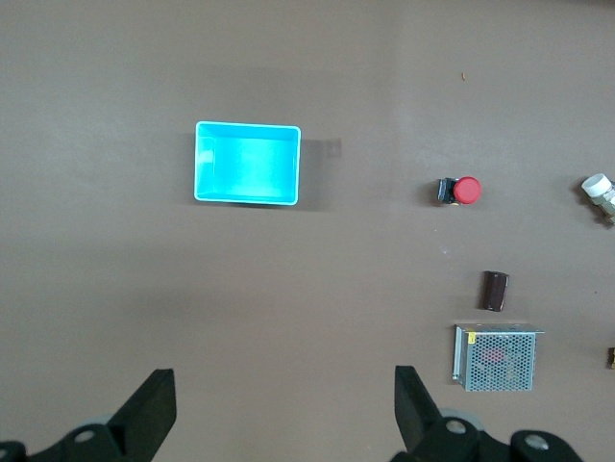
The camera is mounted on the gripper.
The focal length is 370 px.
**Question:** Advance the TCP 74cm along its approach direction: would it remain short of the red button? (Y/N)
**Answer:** N.

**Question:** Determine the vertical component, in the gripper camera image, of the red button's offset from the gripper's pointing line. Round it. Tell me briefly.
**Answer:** The red button is 9cm up.

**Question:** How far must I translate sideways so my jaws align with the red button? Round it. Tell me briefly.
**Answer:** 23cm right, roughly.

